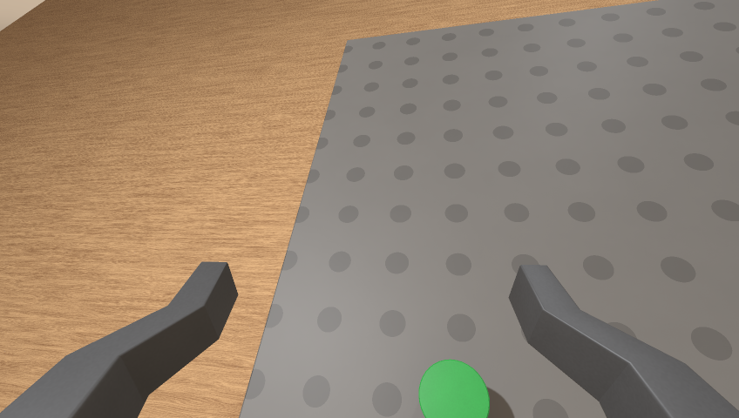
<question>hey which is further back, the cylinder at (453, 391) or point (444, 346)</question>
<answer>point (444, 346)</answer>
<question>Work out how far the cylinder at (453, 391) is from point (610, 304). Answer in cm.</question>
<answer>13.6 cm</answer>
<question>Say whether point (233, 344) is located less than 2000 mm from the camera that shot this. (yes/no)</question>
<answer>yes</answer>
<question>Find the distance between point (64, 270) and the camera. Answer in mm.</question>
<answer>1315 mm</answer>
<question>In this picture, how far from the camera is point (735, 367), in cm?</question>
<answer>20.0 cm</answer>
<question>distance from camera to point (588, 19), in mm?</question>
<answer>436 mm</answer>
